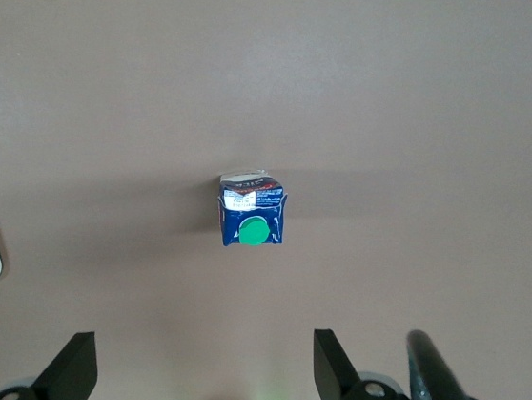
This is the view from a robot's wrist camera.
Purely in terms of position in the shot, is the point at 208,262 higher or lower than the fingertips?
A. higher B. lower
A

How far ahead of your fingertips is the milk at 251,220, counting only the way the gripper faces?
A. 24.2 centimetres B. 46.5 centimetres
A

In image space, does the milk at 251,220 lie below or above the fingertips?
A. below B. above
B

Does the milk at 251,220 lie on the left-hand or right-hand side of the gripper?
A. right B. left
A

